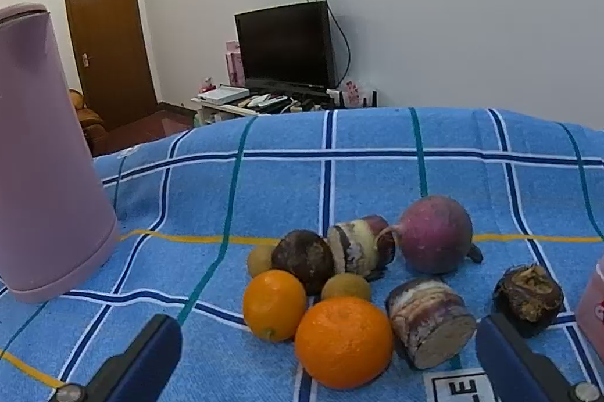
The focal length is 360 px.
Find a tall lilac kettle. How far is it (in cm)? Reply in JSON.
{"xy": [32, 189], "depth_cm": 19.9}
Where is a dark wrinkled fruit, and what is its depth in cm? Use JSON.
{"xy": [303, 252], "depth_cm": 21.6}
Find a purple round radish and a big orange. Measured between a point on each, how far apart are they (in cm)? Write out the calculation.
Purple round radish: pixel (432, 231), depth: about 20.5 cm
Big orange: pixel (345, 336), depth: about 15.5 cm
Difference in the image plane: about 7.1 cm
Depth difference = 20.5 - 15.5 = 5.0 cm
Distance = sqrt(difference in the image plane^2 + depth difference^2) = sqrt(7.1^2 + 5.0^2) = 8.7 cm
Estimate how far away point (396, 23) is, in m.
1.367
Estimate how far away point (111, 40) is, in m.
3.202
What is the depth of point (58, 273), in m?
0.227
